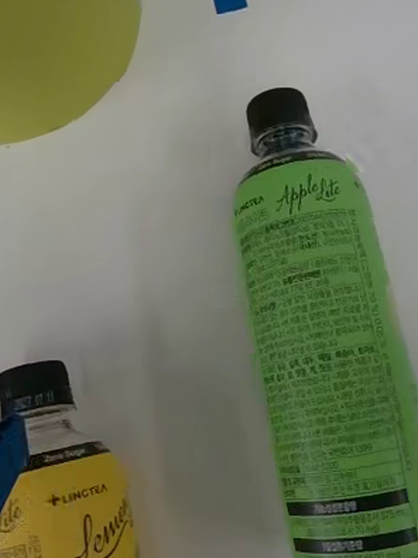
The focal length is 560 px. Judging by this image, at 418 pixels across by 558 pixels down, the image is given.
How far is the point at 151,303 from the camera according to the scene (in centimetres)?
28.9

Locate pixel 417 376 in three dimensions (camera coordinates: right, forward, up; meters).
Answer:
(0.100, 0.264, -0.047)

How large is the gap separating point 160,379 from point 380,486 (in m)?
0.12

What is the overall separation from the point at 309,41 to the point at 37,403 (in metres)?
0.24

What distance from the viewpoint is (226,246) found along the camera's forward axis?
0.29 m

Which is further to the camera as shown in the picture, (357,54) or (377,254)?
(357,54)

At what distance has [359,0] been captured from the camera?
0.32 metres

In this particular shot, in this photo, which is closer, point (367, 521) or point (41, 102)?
point (367, 521)

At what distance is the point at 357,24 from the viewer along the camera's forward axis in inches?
12.27

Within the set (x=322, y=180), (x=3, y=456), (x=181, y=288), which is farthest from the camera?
(x=181, y=288)

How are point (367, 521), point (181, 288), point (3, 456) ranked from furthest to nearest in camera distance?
1. point (181, 288)
2. point (367, 521)
3. point (3, 456)

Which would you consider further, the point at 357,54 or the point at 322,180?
the point at 357,54

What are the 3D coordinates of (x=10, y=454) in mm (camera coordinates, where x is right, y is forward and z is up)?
(-49, 139, -43)

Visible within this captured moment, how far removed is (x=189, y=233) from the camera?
295 millimetres

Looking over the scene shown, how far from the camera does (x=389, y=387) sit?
0.676 feet

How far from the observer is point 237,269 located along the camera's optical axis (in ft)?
0.94

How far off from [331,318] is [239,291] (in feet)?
0.26

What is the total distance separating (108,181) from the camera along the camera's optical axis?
0.31 meters

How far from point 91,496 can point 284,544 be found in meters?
0.10

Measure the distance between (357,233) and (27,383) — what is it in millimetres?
152

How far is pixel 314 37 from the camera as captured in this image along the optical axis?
313mm

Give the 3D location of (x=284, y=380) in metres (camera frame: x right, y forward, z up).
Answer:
(0.030, 0.216, -0.040)

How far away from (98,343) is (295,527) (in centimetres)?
13.3
